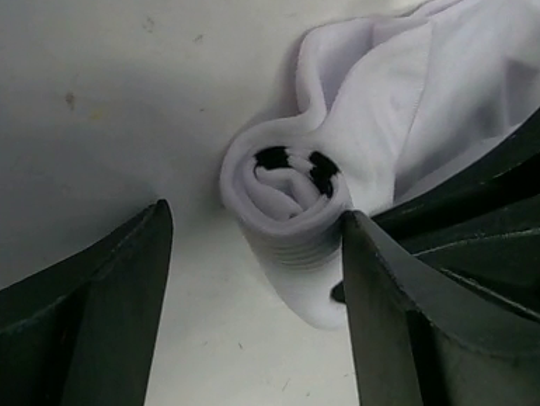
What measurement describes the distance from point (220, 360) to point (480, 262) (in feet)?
0.33

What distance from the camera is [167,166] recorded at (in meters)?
0.15

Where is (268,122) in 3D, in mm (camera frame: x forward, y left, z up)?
(157, 0, 23)

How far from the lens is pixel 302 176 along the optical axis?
16.3 cm

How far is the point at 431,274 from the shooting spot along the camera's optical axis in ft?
0.33

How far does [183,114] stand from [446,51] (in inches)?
4.37

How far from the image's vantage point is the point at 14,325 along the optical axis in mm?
70

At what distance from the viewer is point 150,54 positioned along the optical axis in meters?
0.13

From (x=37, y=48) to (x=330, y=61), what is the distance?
3.27 inches

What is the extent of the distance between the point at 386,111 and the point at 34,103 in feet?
0.34

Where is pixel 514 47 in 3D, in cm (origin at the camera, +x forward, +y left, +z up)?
(22.5, -10.3, 6.6)

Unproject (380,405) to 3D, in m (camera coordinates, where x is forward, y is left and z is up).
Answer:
(0.101, -0.020, -0.036)

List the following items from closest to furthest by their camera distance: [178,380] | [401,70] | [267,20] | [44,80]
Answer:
[44,80] → [267,20] → [401,70] → [178,380]

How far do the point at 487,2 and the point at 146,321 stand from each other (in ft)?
0.54

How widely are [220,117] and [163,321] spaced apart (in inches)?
2.75

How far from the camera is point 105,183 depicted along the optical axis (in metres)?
0.14

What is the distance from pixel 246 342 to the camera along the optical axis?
0.707ft

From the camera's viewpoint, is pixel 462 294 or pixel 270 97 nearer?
pixel 462 294

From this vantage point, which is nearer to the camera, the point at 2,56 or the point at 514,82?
the point at 2,56

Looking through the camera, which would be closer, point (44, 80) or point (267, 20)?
point (44, 80)

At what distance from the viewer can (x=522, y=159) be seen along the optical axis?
0.19 metres

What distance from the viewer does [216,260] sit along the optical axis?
17.9cm

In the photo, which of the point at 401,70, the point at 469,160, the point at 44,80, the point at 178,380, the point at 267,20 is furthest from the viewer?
the point at 469,160
